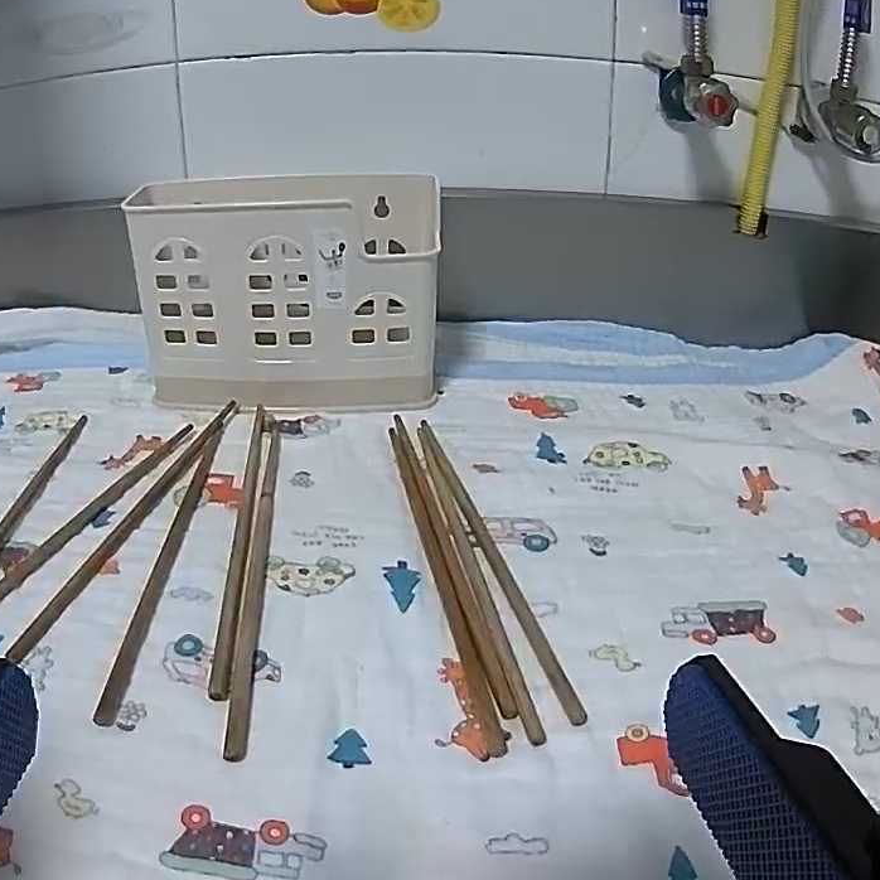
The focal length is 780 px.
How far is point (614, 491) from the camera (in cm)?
42.8
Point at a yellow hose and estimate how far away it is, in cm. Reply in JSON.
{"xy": [775, 75], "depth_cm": 47.9}
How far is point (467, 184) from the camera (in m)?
0.576
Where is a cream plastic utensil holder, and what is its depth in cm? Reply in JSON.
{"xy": [285, 291], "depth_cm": 47.1}
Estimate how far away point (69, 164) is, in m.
0.585
